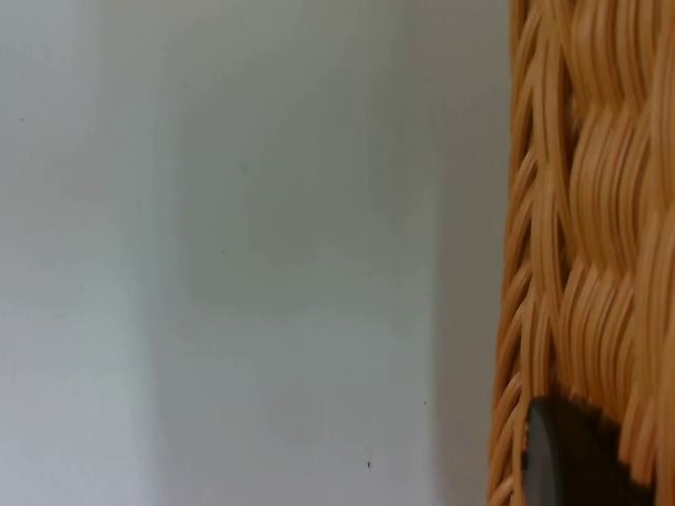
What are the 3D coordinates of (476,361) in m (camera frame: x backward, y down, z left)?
(-0.244, 0.036, -0.051)

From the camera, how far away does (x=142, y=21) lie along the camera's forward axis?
17.2 centimetres

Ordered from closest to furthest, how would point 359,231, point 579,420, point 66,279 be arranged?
point 579,420 → point 66,279 → point 359,231

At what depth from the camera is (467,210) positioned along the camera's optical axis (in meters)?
0.23

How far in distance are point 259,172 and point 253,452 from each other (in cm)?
8.9

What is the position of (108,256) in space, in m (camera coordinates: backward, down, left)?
(-0.178, -0.002, 0.064)

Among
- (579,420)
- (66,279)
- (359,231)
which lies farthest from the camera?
(359,231)

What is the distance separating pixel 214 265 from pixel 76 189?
43mm

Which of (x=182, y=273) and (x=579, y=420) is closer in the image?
(x=579, y=420)

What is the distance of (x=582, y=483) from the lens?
0.12 m

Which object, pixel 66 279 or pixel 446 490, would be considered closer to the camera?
pixel 66 279

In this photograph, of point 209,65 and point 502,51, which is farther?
point 502,51

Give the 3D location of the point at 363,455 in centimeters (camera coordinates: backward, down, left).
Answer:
(-22.8, 6.7, -0.8)

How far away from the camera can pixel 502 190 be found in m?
0.23

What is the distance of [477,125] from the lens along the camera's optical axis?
8.84 inches

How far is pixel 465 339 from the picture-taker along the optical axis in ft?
0.79

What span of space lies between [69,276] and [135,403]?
42 mm

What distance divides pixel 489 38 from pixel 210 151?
0.10m

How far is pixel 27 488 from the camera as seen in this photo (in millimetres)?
179

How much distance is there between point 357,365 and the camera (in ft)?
0.72

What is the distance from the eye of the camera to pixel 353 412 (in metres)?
0.22

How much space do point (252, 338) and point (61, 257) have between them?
0.06m

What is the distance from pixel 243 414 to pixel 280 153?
0.08m
